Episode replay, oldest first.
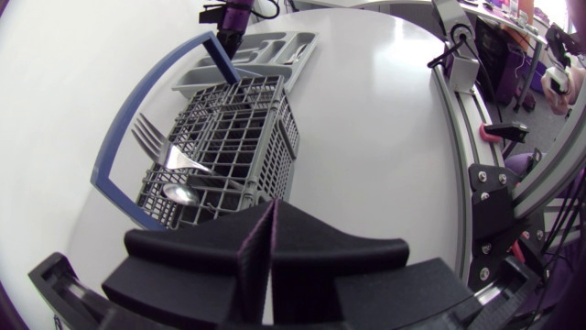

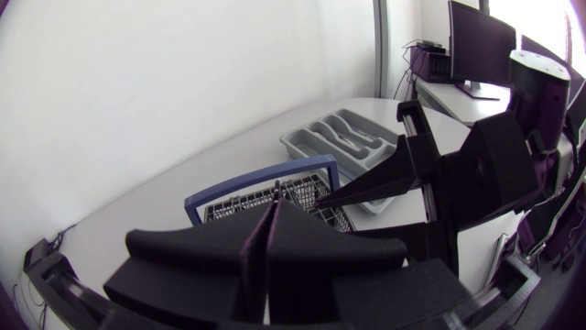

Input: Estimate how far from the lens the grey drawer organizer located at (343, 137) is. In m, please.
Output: 0.664 meters or so.
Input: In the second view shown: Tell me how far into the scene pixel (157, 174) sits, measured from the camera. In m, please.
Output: Estimated at 0.657 meters.
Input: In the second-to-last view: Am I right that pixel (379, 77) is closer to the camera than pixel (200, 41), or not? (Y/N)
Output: N
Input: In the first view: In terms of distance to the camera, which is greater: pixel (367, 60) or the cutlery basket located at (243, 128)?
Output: Pixel (367, 60) lies farther out.
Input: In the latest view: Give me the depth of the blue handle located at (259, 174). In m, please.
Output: Its depth is about 0.252 meters.
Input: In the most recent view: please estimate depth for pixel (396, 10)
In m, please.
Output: Its depth is about 1.134 meters.
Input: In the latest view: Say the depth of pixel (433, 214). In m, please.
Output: Approximately 0.109 meters.
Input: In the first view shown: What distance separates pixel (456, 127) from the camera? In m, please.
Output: About 0.236 meters from the camera.
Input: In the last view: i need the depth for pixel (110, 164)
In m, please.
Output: It's about 0.525 meters away.
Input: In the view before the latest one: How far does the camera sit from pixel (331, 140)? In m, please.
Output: The camera is 0.325 meters from pixel (331, 140).
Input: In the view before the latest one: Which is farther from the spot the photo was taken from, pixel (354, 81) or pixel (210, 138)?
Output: That would be pixel (354, 81).
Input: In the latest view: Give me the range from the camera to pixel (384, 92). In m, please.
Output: I'd estimate 0.897 meters.
